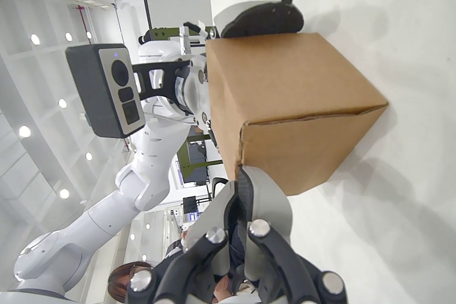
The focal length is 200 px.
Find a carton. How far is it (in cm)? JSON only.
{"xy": [292, 95], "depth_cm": 9.5}
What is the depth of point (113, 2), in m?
5.139
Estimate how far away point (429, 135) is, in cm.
7.8
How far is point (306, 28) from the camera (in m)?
0.144
